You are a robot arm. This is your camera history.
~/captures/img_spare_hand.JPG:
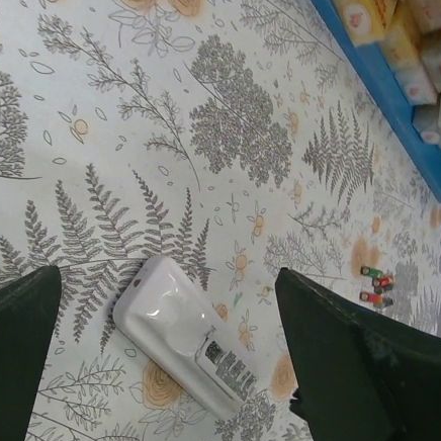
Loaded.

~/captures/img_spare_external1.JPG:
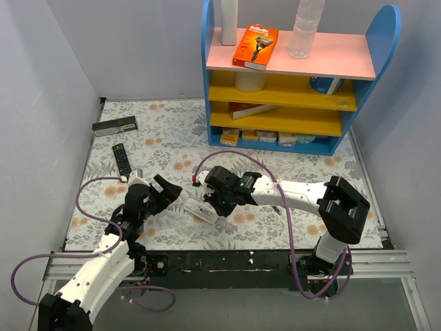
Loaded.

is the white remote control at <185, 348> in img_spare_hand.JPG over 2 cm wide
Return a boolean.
True

